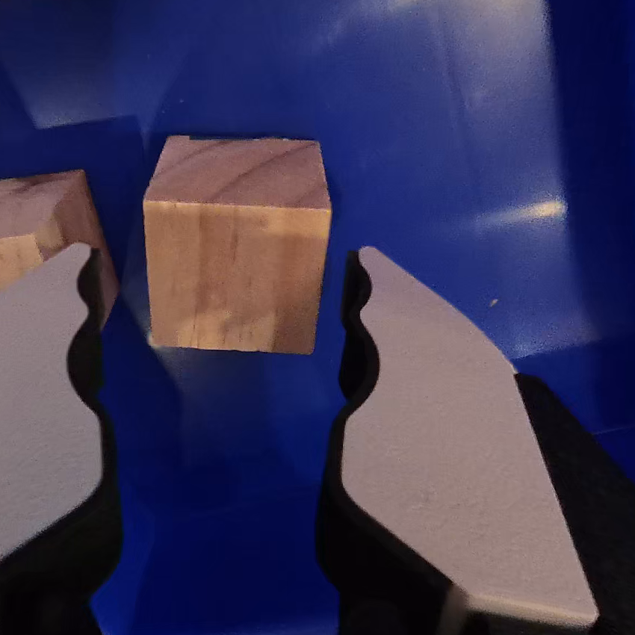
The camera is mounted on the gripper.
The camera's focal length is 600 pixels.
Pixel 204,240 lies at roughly 0.123 metres from the camera.
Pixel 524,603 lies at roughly 0.067 metres from the camera.
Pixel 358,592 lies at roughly 0.077 metres from the camera.
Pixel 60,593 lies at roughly 0.068 metres from the camera.
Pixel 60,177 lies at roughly 0.150 metres from the camera.
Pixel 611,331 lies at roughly 0.195 metres from the camera.
